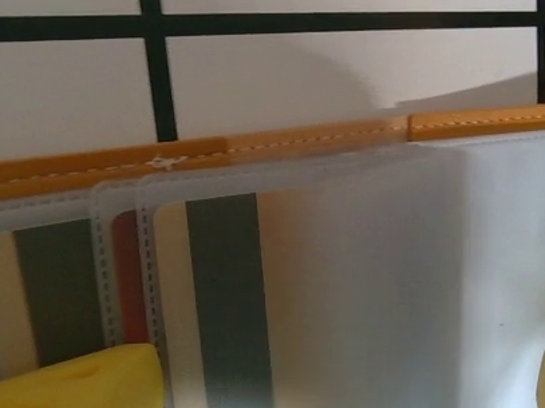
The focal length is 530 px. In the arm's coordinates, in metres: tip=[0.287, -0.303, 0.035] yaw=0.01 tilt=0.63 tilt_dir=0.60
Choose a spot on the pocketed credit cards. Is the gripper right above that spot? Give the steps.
Pocketed credit cards: at (232, 309)
Spot straight below the gripper: (313, 340)
Offset right in the image ≈ -0.016 m
Offset up in the image ≈ 0.008 m
Image right, in the arm's axes = (cos(yaw), sin(yaw)) = (cos(0.01), sin(0.01)) = (1.000, 0.010)
Image up, in the arm's axes = (-sin(yaw), cos(yaw)) = (-0.010, 1.000)
Move = offset right × image right + offset up × image up = -0.016 × (1.000, 0.010) + 0.008 × (-0.010, 1.000) = (-0.016, 0.008) m
Target = tip + move = (0.287, -0.303) + (-0.016, 0.008) = (0.271, -0.295) m
Length of the move = √((-0.016)² + 0.008²) = 0.018 m
Lined up (within 0.02 m)? 0.018 < 0.02, so yes
